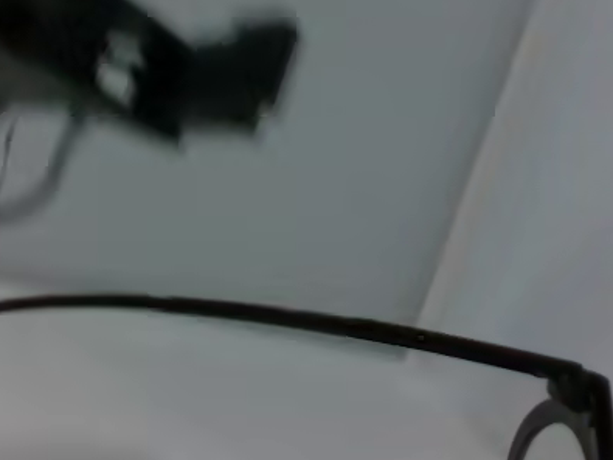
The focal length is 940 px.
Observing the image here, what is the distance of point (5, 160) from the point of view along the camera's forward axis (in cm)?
66.6

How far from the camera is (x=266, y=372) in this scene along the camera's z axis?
0.59m

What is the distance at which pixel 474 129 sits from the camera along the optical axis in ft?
2.38

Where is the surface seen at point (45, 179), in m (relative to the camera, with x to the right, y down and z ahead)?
(-0.187, -0.036, 0.666)

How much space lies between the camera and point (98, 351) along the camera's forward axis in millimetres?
538

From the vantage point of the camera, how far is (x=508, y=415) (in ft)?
2.09

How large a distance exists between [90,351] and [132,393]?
0.04 meters

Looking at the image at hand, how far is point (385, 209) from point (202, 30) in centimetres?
19.5

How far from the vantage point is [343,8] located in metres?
0.67

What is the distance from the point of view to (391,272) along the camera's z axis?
739mm

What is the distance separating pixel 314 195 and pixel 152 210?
121 mm

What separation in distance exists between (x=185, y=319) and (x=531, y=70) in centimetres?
31.1

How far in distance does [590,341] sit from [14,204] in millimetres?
398

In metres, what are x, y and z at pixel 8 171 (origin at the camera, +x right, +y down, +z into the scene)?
(-0.214, -0.042, 0.665)

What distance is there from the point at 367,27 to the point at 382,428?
28.7cm

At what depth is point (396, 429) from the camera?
58.5 centimetres

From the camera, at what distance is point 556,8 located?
2.261 feet

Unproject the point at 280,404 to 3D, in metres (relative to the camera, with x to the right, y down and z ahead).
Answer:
(-0.016, 0.103, 0.560)
